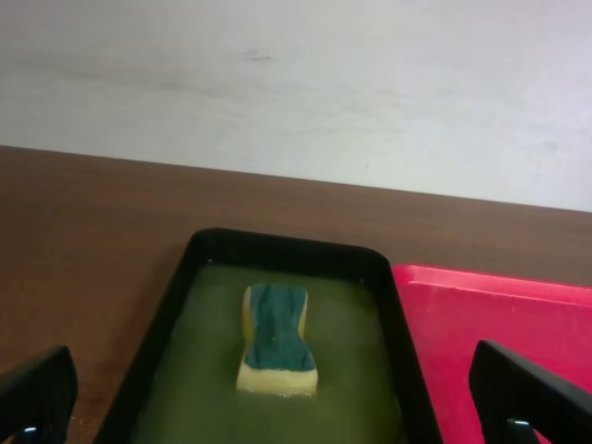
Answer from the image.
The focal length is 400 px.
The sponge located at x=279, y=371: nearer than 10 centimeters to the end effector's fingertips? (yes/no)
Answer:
no
